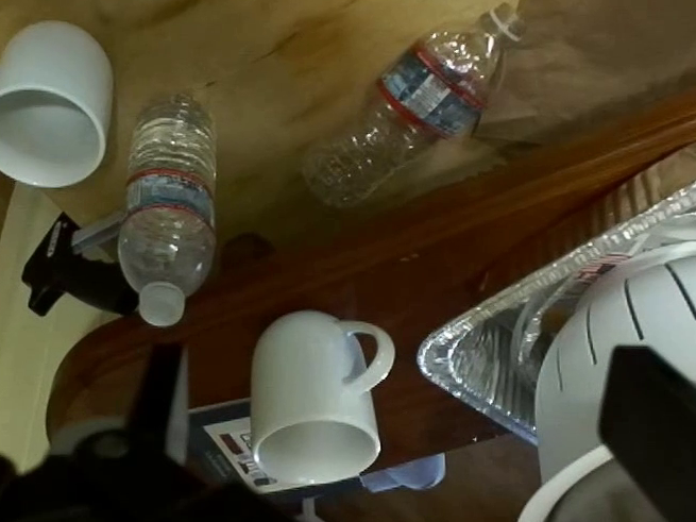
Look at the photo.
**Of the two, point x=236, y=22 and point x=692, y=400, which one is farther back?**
point x=236, y=22

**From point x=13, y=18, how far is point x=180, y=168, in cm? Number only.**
15.9

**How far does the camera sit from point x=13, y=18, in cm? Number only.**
52.4

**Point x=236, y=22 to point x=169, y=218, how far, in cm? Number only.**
15.8

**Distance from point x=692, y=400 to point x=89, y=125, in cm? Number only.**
48.1

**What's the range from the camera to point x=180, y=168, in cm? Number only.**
52.2

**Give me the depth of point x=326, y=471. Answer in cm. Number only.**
50.7

